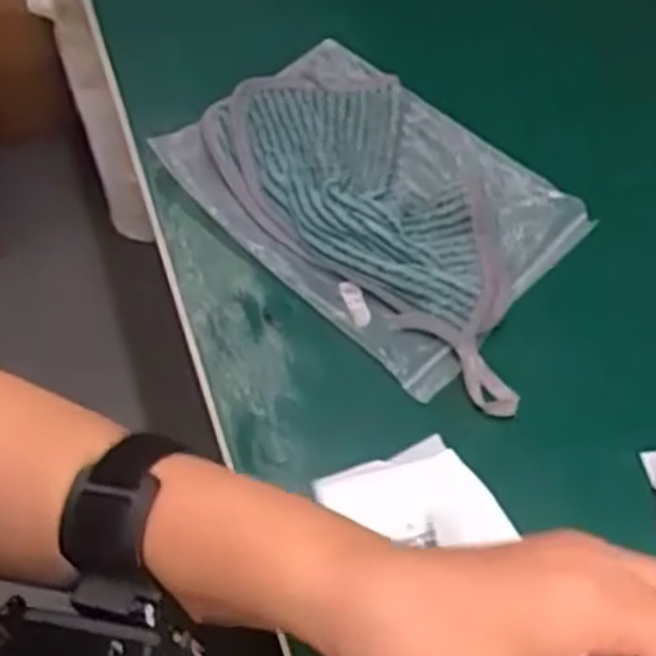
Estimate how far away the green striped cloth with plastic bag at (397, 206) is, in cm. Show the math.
Edge pixels: (150, 147), (516, 394)
Physical span ≈ 23.5 cm
Apparent span = √((516 − 150)² + (394 − 147)²) = 442 px
Focal length ≈ 940 px
Distance from the camera = focal length × physical span ÷ apparent span = 940 × 23.5 ÷ 442 = 50.0 cm
